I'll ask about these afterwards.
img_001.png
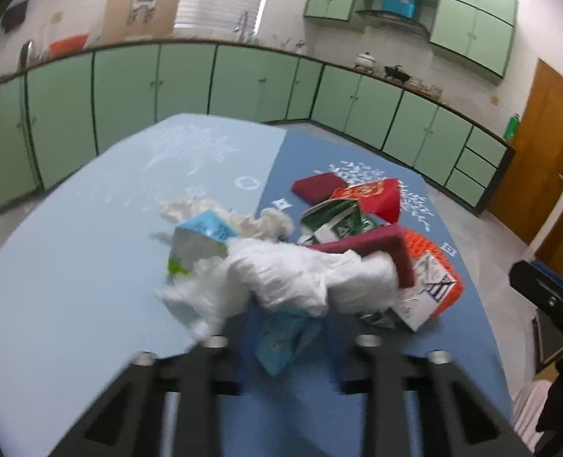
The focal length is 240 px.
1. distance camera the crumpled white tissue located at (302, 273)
about 0.4 feet
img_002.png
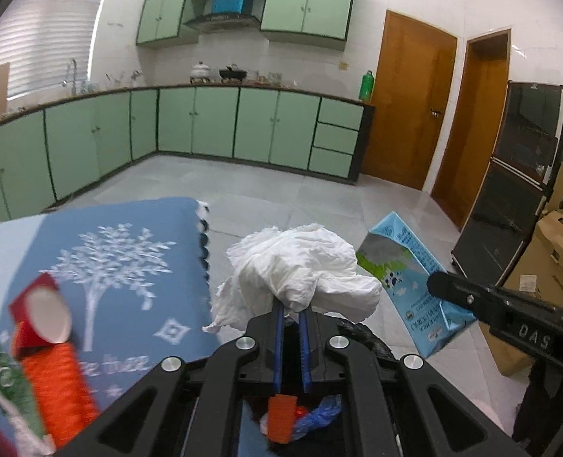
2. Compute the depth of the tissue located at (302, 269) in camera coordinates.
about 0.3 feet
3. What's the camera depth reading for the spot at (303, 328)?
about 0.3 feet
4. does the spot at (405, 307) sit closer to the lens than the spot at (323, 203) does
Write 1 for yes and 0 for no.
1
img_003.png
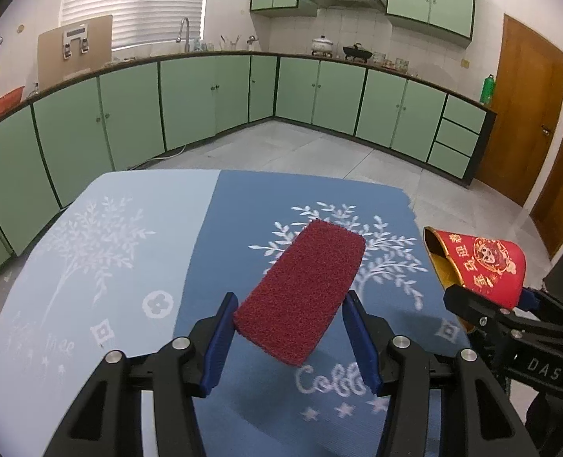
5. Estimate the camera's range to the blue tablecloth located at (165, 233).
about 0.9 feet
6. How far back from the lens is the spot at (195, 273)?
about 0.8 feet
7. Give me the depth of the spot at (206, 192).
about 1.1 feet
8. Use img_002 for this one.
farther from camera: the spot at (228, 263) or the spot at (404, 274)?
the spot at (228, 263)
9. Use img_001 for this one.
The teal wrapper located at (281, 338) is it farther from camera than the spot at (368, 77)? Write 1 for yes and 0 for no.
0
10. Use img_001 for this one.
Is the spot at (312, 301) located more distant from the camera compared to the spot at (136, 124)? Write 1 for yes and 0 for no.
0
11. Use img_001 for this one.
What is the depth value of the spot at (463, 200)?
about 5.7 feet
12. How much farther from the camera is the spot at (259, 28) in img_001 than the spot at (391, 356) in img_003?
5.8 feet
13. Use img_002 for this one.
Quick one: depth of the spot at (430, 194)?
about 7.8 feet
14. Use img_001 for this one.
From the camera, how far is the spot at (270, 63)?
about 5.6 feet
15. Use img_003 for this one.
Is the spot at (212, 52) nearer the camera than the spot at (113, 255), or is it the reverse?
the spot at (113, 255)
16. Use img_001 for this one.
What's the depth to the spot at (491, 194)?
about 5.0 feet
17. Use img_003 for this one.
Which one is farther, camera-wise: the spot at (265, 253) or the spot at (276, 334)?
the spot at (265, 253)
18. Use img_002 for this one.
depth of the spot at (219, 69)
about 7.3 feet
